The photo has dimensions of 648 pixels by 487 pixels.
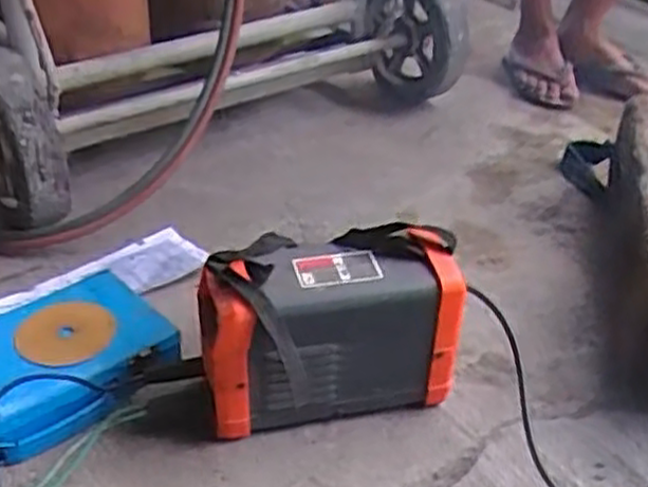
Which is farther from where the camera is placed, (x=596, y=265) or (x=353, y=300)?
(x=596, y=265)

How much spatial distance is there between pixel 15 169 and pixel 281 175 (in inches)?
16.59

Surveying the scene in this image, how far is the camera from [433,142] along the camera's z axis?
1.375 m

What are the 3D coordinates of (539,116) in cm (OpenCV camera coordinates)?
(40.1, -23.5, 150.5)

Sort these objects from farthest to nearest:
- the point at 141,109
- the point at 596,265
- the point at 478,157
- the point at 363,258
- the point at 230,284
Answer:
the point at 478,157, the point at 141,109, the point at 596,265, the point at 363,258, the point at 230,284

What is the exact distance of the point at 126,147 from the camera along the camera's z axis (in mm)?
1182

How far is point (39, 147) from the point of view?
94.9 centimetres

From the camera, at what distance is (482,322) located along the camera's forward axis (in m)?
0.967

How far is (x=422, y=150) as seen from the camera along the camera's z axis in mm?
1352

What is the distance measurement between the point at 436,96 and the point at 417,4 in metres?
0.168

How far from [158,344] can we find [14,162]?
0.310 metres

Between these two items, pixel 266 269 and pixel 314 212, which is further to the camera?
pixel 314 212

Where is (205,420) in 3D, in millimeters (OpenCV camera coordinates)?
(-117, 176, 794)

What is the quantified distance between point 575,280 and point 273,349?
1.616 feet

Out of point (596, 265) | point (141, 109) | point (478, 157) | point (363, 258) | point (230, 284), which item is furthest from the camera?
point (478, 157)

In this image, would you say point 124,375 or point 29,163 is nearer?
point 124,375

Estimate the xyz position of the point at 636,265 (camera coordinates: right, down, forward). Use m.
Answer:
(0.348, 0.024, 0.893)

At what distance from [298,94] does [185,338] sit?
680 millimetres

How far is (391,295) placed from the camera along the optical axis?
75.2 cm

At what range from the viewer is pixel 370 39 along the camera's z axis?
148.6 cm

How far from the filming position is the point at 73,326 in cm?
84.5

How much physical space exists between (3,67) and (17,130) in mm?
95

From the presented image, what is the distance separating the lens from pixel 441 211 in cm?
117.0
